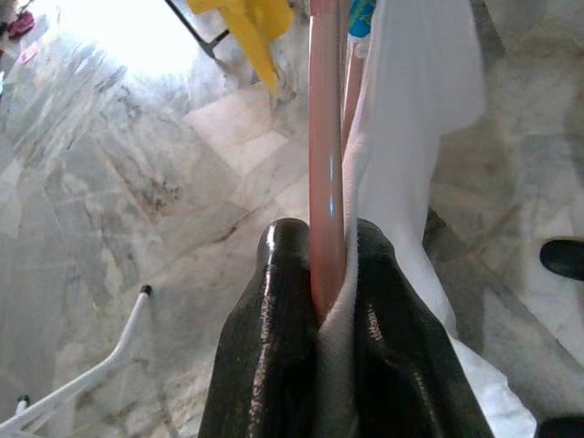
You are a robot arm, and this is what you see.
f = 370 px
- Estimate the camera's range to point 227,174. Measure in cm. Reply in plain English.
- From the viewpoint of this photo, point 227,174 is 107.4 cm away.
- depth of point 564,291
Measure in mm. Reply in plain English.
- Point 564,291 lies at roughly 640 mm from the camera.
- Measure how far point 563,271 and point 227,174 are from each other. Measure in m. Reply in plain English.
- In the real scene, point 563,271 and point 227,174 are separated by 0.817 m, point to point.
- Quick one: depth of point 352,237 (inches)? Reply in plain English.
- Point 352,237 is at a depth of 2.8 in.
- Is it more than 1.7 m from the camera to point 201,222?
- No
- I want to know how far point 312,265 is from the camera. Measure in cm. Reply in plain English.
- Looking through the camera, point 312,265 is about 6.7 cm away.
